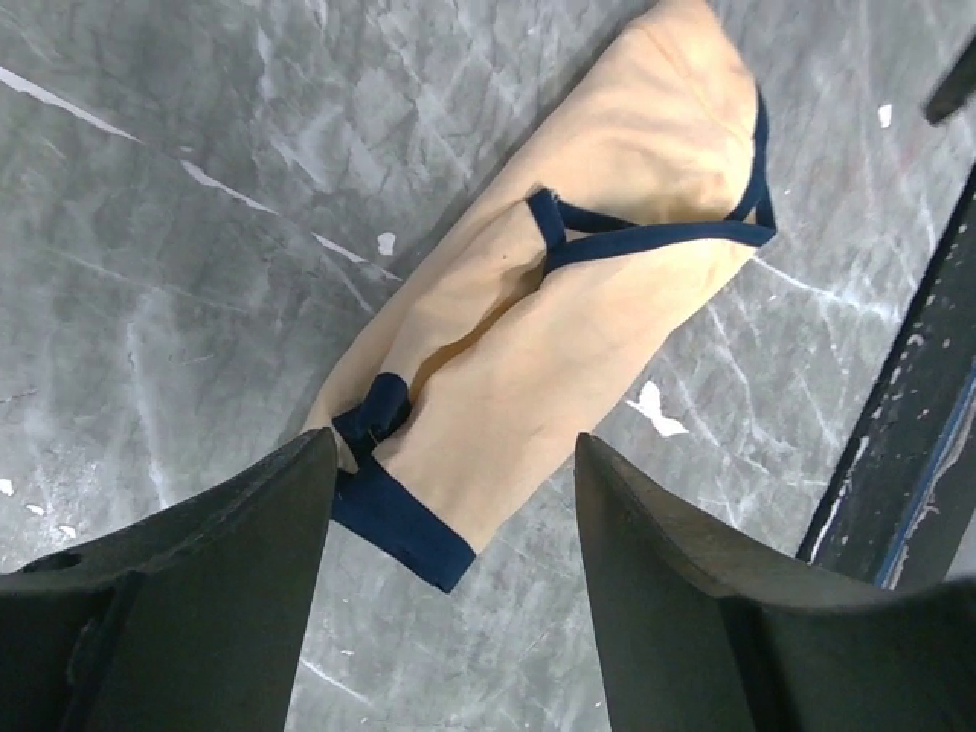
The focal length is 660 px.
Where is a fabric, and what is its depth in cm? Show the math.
Location: (618, 221)
Edge pixels: (353, 530), (749, 74)
Span in pixels = √((749 − 353)² + (530 − 74)²) = 604 px
Actual span ≈ 21.2 cm
Depth = focal length × actual span / span in pixels = 660 × 21.2 / 604 = 23.2 cm
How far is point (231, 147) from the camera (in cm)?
18.8
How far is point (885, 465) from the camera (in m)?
0.34
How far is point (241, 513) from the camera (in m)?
0.09
